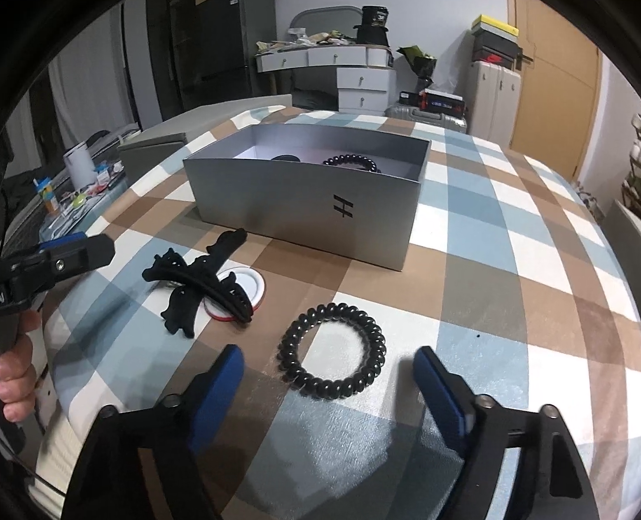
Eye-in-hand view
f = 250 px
Operator: If you stretched a string from the spot at pixel (164,275) straight to the spot at pixel (277,201), how long would it be? Round it.
Robot: approx 9cm
Operator: please estimate depth for the spot at pixel (469,130)
Round it.
Robot: Looks like 122cm.
Operator: depth of the spot at pixel (280,256)
Round it.
Robot: About 18cm from the camera.
Operator: Say the depth of the spot at pixel (277,201). Round it.
Robot: Close to 17cm.
Operator: depth from camera for the spot at pixel (125,207)
Round it.
Robot: Depth: 28cm.
Operator: Between the spot at pixel (455,406) and the spot at pixel (134,253), which is further from where the shot was taken?
Robot: The spot at pixel (134,253) is the more distant one.
Operator: Estimate the camera's range to the spot at pixel (164,275). Round it.
Robot: Approximately 15cm.
